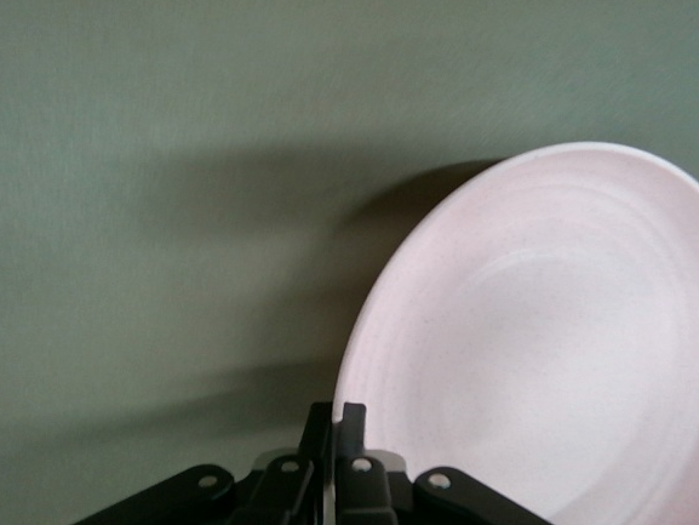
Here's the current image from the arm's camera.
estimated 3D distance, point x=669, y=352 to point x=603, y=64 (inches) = 5.0
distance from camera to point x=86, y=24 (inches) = 5.9
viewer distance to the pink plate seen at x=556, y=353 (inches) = 7.6
